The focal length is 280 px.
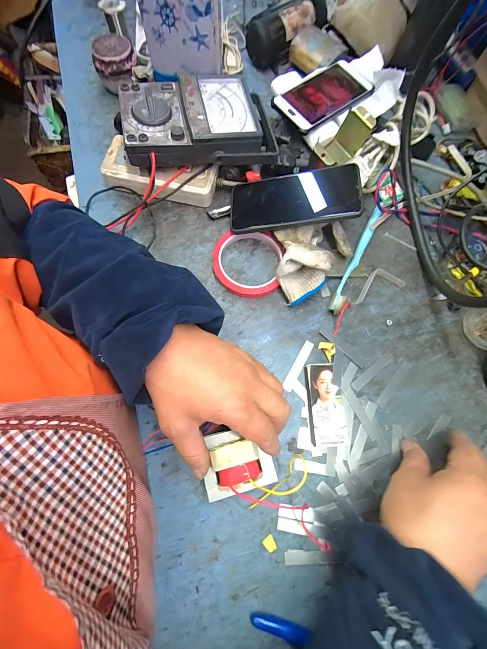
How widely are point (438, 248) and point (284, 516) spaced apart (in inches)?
15.68

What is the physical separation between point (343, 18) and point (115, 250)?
486 millimetres

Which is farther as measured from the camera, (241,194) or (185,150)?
(241,194)

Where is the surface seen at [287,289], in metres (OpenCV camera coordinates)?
(0.054, -0.043, 0.349)

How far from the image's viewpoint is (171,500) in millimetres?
293

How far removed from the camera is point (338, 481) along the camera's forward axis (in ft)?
0.998

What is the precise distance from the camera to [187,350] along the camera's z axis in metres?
0.235

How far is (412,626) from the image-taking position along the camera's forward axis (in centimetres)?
18.6

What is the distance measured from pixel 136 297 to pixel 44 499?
0.146 m

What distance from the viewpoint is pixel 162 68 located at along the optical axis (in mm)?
407

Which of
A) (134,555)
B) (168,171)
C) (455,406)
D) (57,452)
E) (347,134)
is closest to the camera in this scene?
(57,452)

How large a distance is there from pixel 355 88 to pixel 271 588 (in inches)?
26.09

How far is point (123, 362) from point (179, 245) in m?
0.214

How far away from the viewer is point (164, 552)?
278 millimetres

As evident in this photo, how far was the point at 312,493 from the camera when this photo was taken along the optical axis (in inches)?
11.84

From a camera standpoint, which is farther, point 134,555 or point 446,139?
point 446,139

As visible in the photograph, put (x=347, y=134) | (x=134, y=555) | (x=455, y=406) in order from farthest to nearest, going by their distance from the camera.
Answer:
(x=347, y=134) → (x=455, y=406) → (x=134, y=555)

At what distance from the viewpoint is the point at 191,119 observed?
0.338 metres

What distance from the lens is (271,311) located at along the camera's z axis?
360mm

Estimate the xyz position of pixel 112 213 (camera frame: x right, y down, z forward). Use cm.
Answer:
(-18.5, -15.7, 39.7)

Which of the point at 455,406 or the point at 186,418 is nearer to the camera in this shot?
the point at 186,418

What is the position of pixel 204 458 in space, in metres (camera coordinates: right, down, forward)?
(-0.035, 0.120, 0.252)

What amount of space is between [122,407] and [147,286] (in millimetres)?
108
